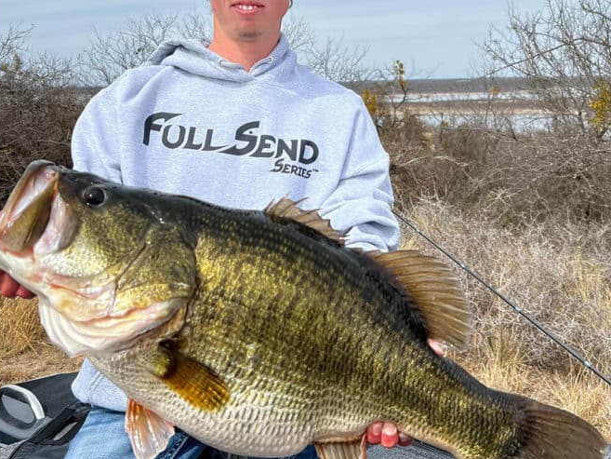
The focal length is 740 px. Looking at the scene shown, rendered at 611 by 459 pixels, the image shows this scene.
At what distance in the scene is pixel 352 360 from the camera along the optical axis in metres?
1.38

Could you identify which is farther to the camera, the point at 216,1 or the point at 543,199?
the point at 543,199

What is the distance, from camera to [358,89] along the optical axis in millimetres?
8819

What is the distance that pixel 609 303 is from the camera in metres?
4.38

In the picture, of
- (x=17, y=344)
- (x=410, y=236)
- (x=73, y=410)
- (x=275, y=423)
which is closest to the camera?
(x=275, y=423)

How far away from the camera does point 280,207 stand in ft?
4.55

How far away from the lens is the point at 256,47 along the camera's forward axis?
7.29ft

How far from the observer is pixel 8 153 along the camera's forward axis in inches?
230

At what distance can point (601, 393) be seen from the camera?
374 cm

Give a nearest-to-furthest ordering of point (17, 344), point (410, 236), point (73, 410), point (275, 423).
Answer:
point (275, 423)
point (73, 410)
point (17, 344)
point (410, 236)

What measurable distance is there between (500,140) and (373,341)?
6097mm

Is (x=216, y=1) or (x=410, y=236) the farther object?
(x=410, y=236)

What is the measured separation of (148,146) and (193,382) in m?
0.98

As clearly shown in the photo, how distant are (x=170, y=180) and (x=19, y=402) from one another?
5.21ft

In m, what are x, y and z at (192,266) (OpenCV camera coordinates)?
(-0.19, 0.06, 1.25)

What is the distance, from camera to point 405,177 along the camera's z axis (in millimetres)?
7830

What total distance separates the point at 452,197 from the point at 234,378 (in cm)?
613

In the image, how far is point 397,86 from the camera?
8.75 meters

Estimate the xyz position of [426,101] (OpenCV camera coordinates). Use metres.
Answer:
(1.43, -1.52, 8.81)

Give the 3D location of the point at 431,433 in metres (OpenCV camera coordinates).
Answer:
(0.25, 0.40, 1.45)

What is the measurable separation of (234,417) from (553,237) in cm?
448

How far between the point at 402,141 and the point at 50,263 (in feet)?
23.8

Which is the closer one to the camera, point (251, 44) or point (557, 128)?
point (251, 44)
